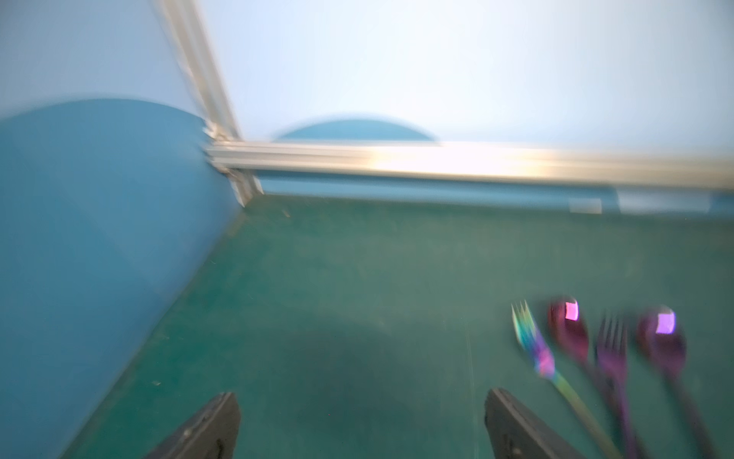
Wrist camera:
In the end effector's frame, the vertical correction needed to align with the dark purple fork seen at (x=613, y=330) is 10.4 cm down.
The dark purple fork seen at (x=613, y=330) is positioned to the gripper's right.
